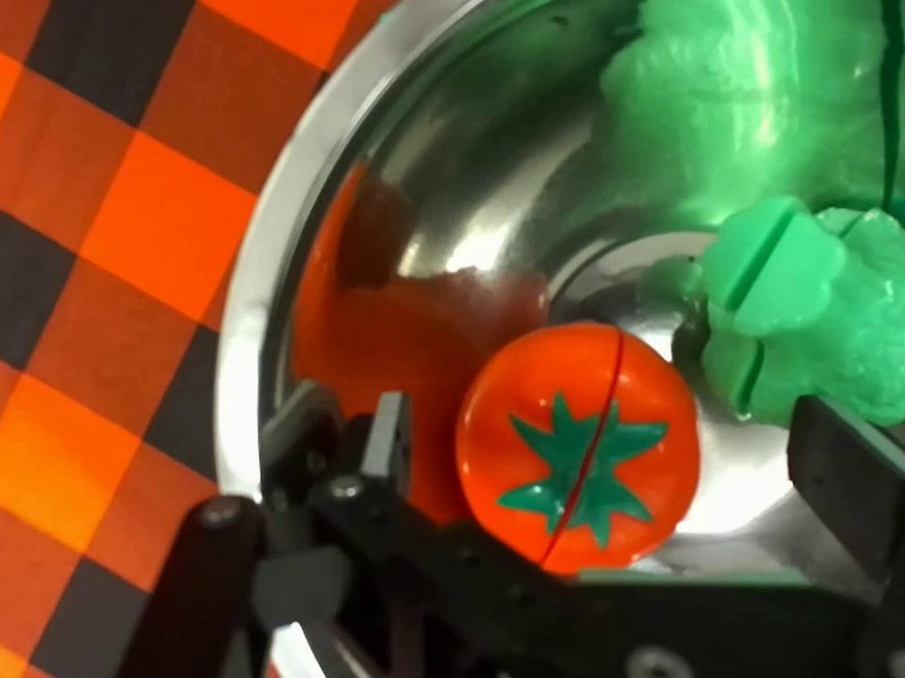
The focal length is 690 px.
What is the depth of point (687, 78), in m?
0.153
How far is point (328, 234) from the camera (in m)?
0.131
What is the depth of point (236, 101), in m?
0.204
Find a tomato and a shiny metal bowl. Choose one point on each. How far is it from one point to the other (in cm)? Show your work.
Tomato: pixel (577, 455), depth ≈ 15.7 cm
Shiny metal bowl: pixel (455, 111), depth ≈ 14.0 cm
Gap in the image plane ≈ 7.8 cm
Depth gap = 15.7 - 14.0 = 1.7 cm
Straight-line distance = √(gap in the image plane² + depth gap²) = √(7.8² + 1.7²) = 8.0 cm
